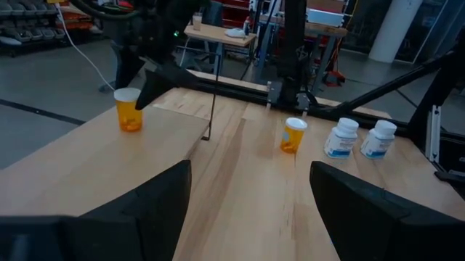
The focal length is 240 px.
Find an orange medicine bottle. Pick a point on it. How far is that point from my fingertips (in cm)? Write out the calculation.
Where the fingertips would meet: pixel (255, 174), depth ≈ 11.0 cm
Orange medicine bottle: pixel (128, 109), depth ≈ 38.9 cm
Ahead = object depth − fingertip depth = 38.9 − 11.0 = 27.9 cm
Right of the fingertips ≈ -18.5 cm
Down from the fingertips ≈ -5.8 cm
Distance = √(ahead² + right² + down²) = √(27.9² + (-18.5)² + (-5.8)²) = 34.0 cm
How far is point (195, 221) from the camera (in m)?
0.327
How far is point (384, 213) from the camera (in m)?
0.063
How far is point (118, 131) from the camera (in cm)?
40.4
